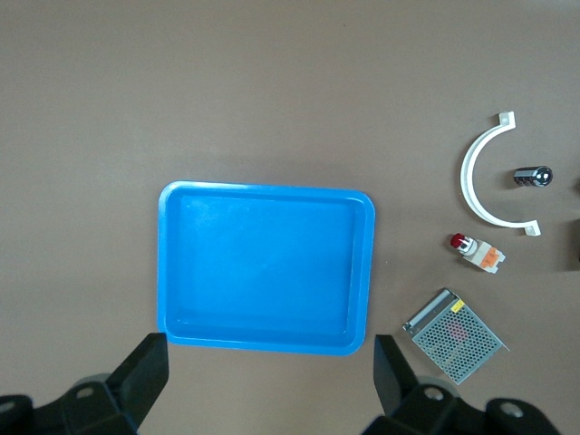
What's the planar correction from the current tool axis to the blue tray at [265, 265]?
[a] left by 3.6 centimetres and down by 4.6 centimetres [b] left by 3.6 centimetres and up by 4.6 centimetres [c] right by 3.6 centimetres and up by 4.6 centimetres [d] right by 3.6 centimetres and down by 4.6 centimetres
a
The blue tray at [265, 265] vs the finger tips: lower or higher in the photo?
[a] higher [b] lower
a
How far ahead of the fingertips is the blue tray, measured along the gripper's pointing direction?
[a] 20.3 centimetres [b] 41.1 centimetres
b
